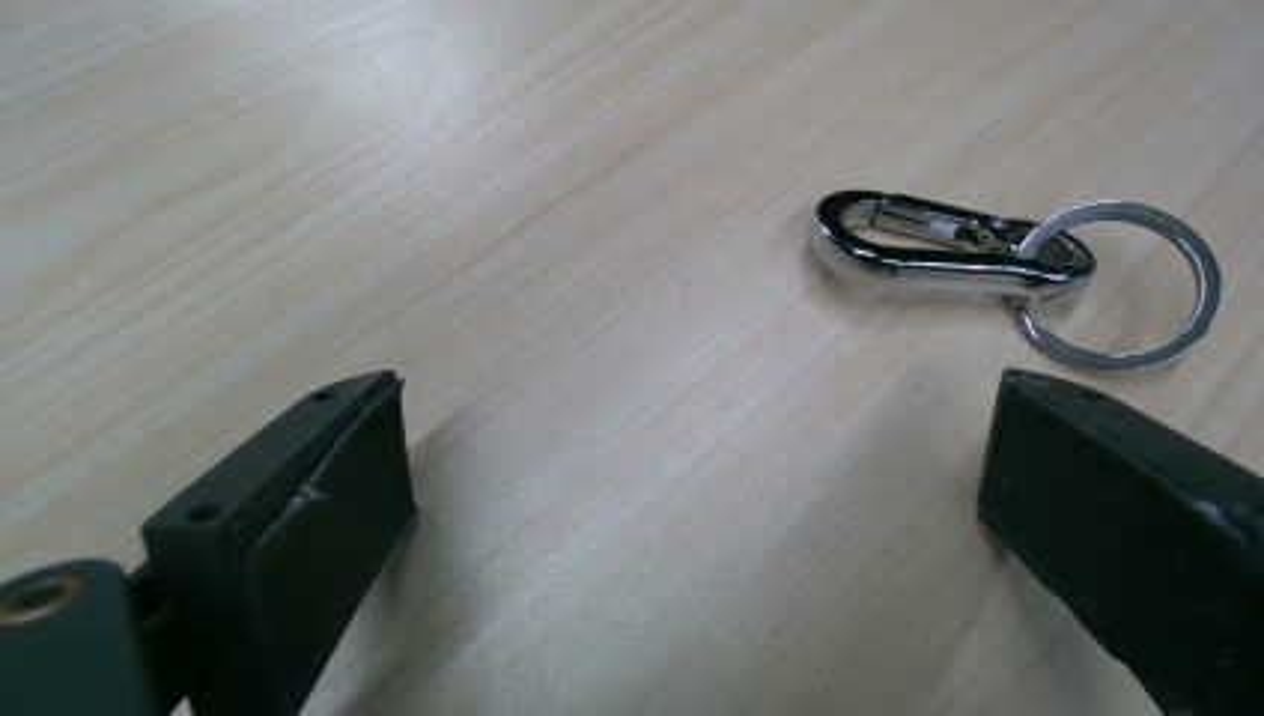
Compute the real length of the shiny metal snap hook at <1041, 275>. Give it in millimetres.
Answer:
46 millimetres
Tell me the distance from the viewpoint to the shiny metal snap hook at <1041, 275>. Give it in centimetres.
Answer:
10.9 centimetres
